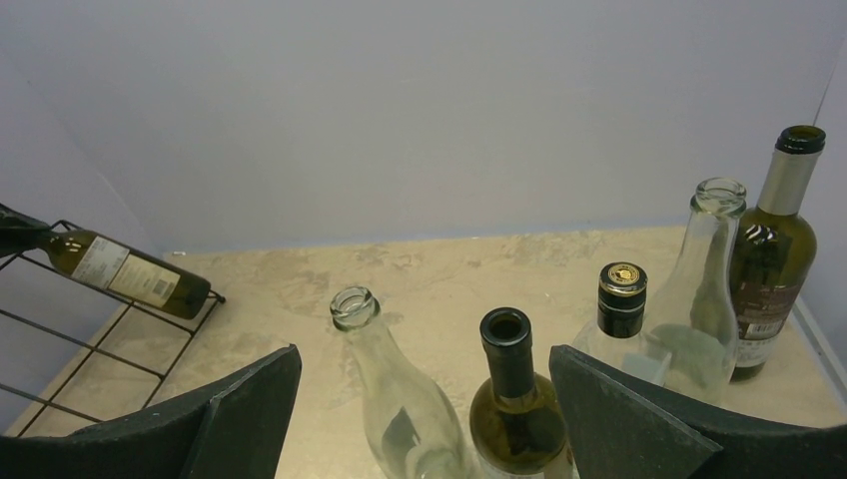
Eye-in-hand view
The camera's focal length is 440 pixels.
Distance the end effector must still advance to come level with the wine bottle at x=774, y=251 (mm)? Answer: Approx. 183 millimetres
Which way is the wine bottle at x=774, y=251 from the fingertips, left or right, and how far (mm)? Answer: 302 millimetres to the right
